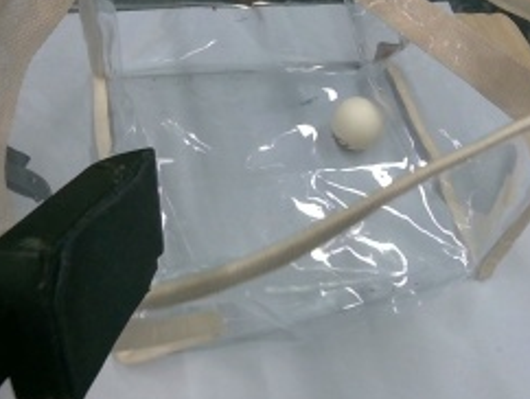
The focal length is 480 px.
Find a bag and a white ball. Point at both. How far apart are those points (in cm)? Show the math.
Bag: pixel (233, 27), depth ≈ 41.2 cm
White ball: pixel (355, 119), depth ≈ 36.2 cm
Offset in the image plane ≈ 13.1 cm
Depth offset = 41.2 - 36.2 = 5.0 cm
Total distance = √(offset in the image plane² + depth offset²) = √(13.1² + 5.0²) = 14.0 cm
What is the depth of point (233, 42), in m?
0.40
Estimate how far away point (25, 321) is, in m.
0.06
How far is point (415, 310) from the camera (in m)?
0.32
